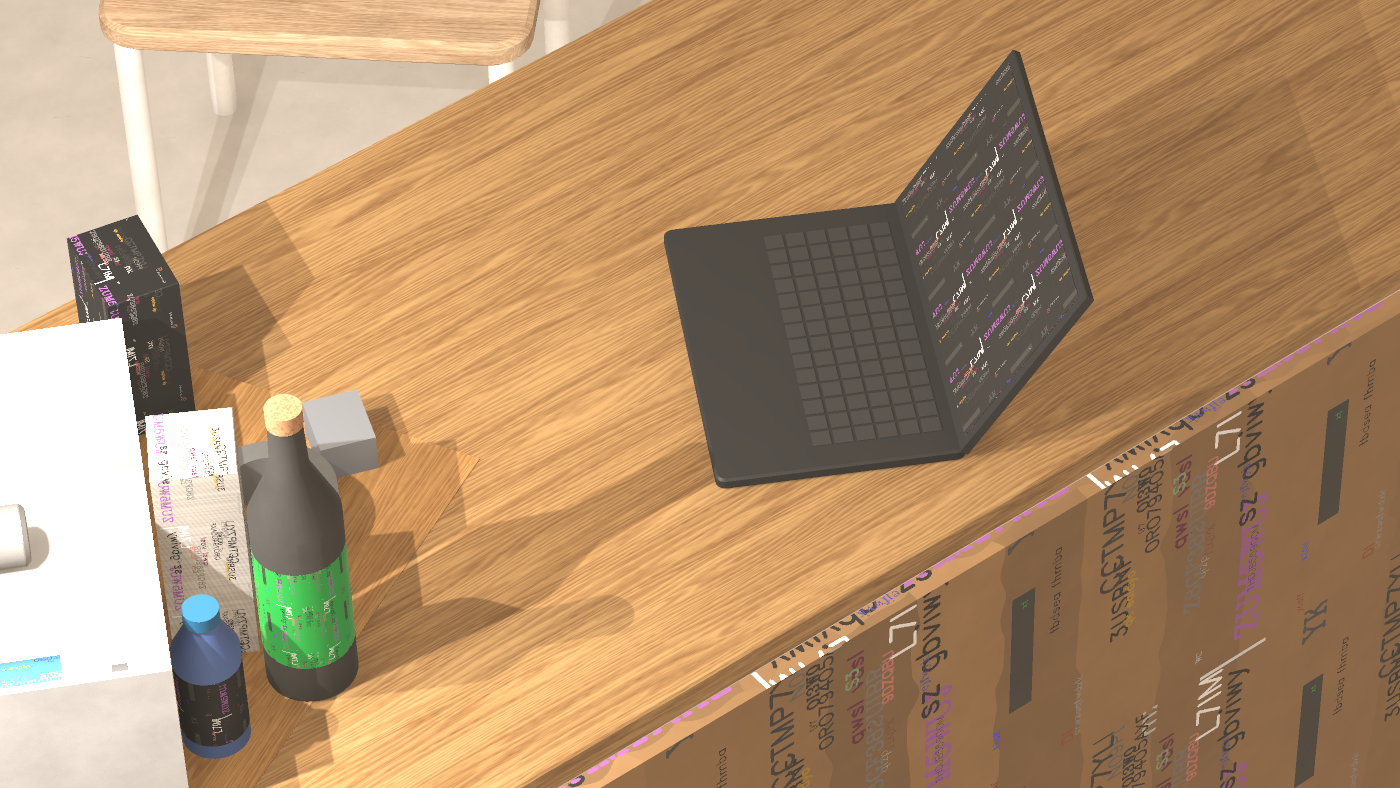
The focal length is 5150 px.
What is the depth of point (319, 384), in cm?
444.8
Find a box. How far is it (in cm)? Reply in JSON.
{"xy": [202, 517], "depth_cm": 410.9}
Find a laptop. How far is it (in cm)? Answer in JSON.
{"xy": [884, 307], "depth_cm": 448.1}
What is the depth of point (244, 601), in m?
4.18
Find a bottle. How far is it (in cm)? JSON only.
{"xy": [209, 681], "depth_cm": 408.1}
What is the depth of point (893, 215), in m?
4.57
